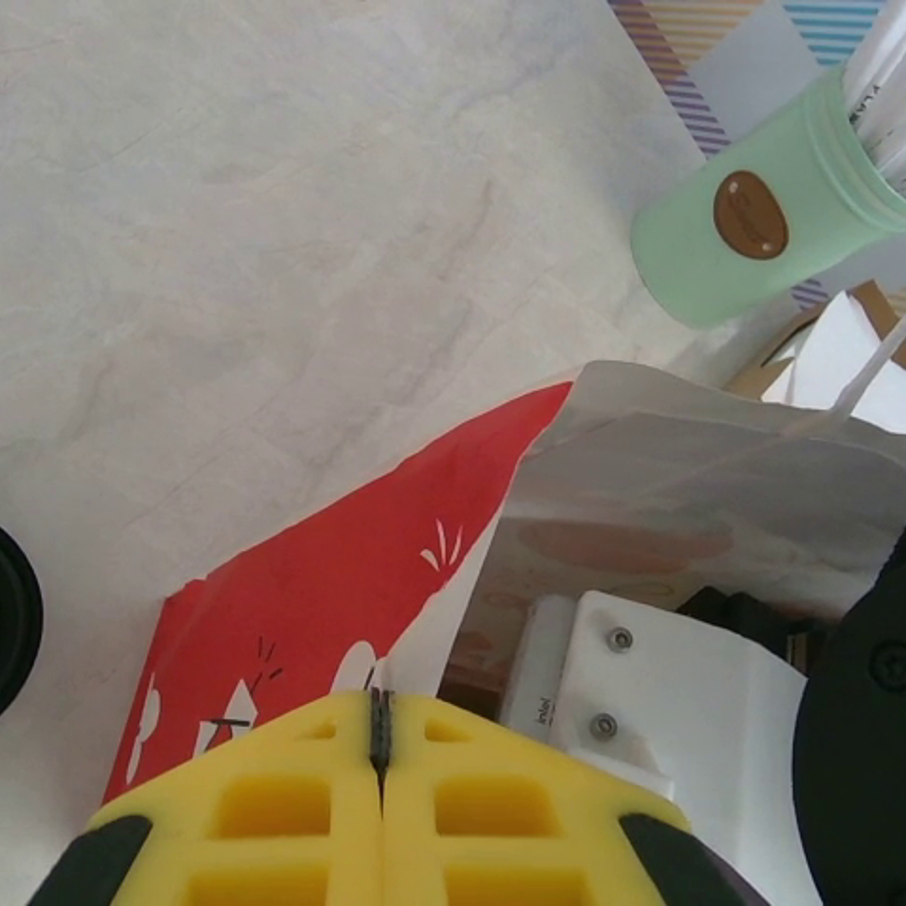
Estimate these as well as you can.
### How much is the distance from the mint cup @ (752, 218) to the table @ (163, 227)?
approx. 35 centimeters

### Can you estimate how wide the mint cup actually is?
approx. 10 centimeters

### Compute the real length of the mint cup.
approx. 15 centimeters

